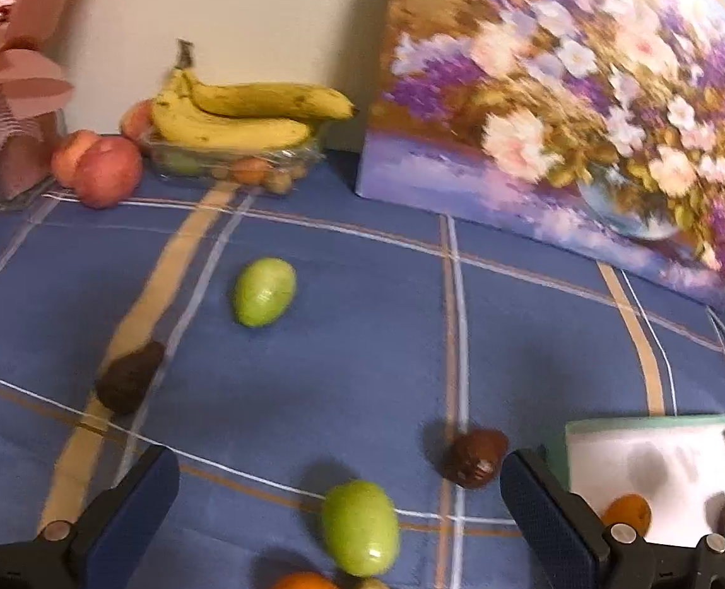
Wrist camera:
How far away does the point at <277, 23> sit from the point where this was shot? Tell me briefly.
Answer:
Roughly 33.9 cm from the viewpoint.
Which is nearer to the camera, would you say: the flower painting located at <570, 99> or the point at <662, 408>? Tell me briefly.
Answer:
Closer: the point at <662, 408>
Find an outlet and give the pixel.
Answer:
This photo doesn't show any outlet.
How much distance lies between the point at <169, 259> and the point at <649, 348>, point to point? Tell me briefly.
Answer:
roughly 45.3 cm
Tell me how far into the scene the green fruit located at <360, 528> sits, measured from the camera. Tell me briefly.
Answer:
15.4 cm.
